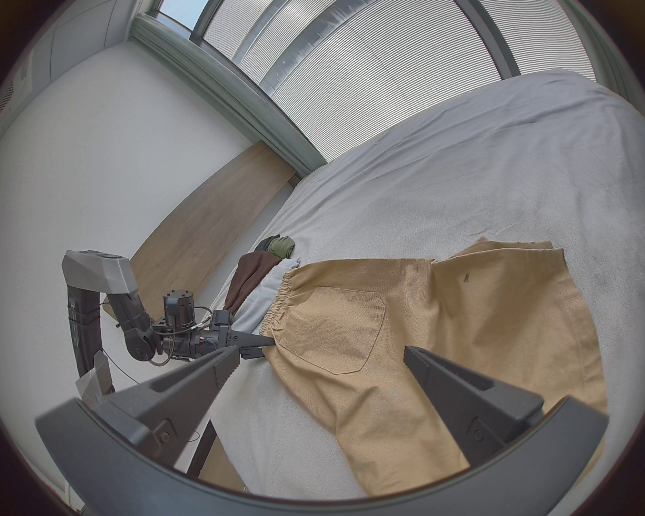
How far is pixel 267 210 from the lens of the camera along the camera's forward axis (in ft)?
3.88

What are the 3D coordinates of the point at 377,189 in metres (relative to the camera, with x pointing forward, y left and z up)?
(0.452, -0.147, 0.182)

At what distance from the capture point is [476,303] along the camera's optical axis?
12.1cm

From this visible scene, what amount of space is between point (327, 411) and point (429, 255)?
9.42 inches

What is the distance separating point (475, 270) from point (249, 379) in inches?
16.19

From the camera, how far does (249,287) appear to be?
0.51m

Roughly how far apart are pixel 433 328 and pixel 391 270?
0.300 feet

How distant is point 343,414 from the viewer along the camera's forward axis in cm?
14.7

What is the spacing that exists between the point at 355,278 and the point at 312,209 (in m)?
0.47

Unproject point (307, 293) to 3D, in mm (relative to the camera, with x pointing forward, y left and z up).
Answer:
(318, 28, -64)

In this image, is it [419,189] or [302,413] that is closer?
[302,413]

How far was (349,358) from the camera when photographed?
199mm

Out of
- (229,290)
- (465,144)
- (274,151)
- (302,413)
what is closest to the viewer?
(302,413)

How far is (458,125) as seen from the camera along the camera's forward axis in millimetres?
383

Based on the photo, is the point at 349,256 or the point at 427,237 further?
the point at 349,256

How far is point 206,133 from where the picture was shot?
98.3 cm

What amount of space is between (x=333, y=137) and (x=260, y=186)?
2.086 ft

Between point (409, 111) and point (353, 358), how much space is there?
4.243 ft

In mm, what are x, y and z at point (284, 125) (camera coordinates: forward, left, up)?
(1072, 264, 935)

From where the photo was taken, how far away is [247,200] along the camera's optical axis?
1081 mm

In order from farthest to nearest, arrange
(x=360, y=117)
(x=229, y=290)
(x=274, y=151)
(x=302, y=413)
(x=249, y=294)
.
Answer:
(x=274, y=151), (x=360, y=117), (x=229, y=290), (x=249, y=294), (x=302, y=413)

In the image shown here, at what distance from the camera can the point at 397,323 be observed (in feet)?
0.64
